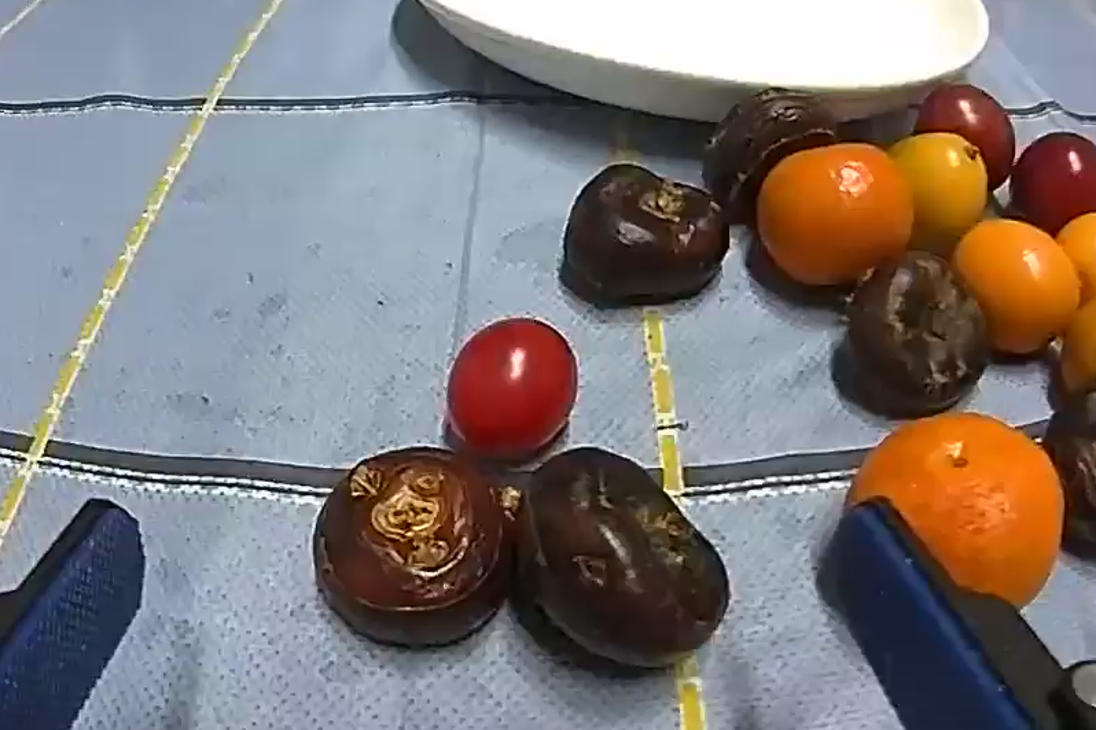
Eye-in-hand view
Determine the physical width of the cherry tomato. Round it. ~3 centimetres
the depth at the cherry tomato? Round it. ~18 centimetres
